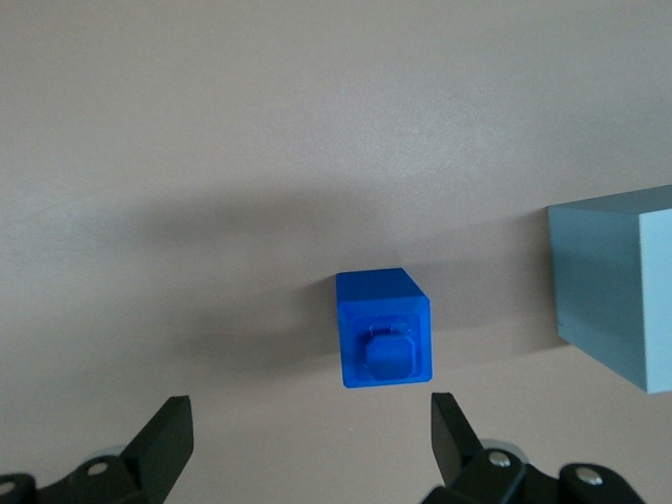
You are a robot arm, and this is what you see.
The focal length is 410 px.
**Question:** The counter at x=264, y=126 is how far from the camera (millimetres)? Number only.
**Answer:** 253

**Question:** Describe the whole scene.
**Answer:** A small, bright blue block with a raised knob on one face sits on a plain, pale greyish surface, with a larger light blue block partly in view at the right edge. Two black gripper fingers with round fasteners reach in from the bottom, and soft shadows fall across the surface.

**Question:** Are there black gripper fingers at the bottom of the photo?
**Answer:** Yes, two black gripper fingers show along the bottom edge.

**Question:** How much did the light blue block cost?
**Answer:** Can't tell from the photo.

